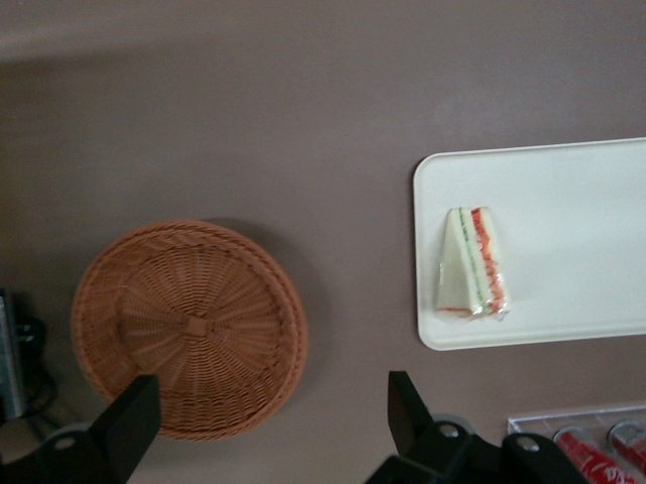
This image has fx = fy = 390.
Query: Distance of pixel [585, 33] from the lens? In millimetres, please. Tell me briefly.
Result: Pixel [585, 33] sits 473 millimetres from the camera.
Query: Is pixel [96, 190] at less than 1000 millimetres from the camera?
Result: Yes
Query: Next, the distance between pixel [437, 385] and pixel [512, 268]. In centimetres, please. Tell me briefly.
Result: The real-world distance between pixel [437, 385] and pixel [512, 268] is approximately 19.7 centimetres.
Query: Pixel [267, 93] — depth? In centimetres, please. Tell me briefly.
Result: The distance between the lens and pixel [267, 93] is 48.3 centimetres.
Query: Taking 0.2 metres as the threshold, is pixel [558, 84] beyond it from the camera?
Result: Yes
